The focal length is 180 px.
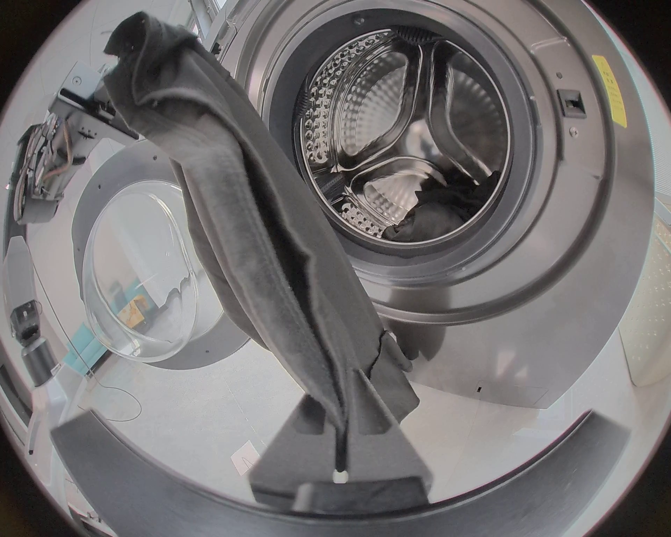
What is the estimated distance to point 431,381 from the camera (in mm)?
309

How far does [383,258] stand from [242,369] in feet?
2.26

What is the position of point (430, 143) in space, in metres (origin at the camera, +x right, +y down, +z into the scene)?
(0.206, -0.270, 0.320)

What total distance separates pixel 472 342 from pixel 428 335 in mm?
64

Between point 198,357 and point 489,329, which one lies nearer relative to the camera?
point 489,329

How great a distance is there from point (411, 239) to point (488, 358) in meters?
0.21

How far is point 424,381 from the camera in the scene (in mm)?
327

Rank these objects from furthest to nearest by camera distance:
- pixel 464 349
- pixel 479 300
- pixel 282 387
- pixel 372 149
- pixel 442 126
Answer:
pixel 282 387 → pixel 372 149 → pixel 442 126 → pixel 464 349 → pixel 479 300

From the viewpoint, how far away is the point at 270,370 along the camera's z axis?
1.847 ft

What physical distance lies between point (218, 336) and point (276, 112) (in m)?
0.39

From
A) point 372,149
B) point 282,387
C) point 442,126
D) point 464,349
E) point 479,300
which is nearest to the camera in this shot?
point 479,300

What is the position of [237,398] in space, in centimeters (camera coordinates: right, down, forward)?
(-33.5, 44.4, 48.6)

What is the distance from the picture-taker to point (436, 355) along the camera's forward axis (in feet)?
0.84

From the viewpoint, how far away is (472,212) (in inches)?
10.13

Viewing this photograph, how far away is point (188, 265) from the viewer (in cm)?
19.5

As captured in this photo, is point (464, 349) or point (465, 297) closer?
point (465, 297)

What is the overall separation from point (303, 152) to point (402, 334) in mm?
356

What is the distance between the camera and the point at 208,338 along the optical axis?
29.6cm

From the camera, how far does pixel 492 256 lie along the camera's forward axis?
5.45 inches

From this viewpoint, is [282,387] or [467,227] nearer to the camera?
[467,227]

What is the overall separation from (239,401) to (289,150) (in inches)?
28.14

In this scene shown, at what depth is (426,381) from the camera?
32.2 cm

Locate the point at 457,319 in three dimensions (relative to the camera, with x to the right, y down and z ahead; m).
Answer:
(0.153, 0.065, 0.197)
